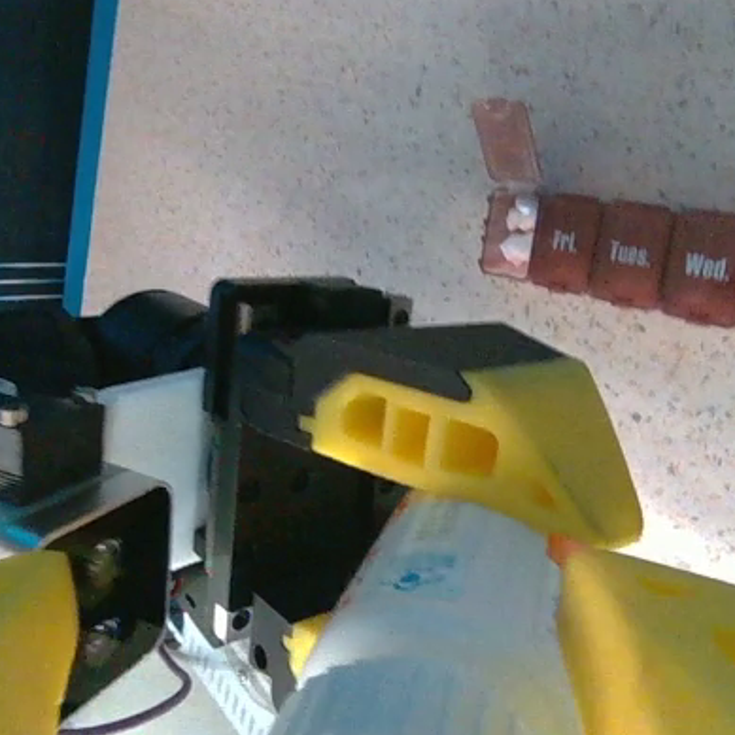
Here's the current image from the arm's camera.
Ignoring left-right and up-down, how far ahead of the fingers along the approach axis is the lid?

9.4 inches

Fingertip proximity: the pill box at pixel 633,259 or the bottle?

the bottle

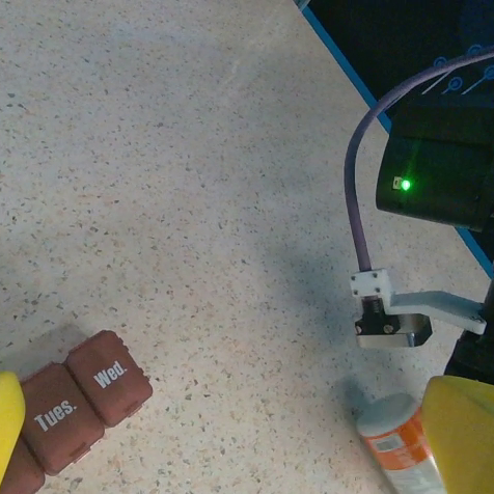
Ignoring left-right and up-down, how far ahead of the fingers along the approach axis is the white bottle at pixel 396,441?

4.0 inches

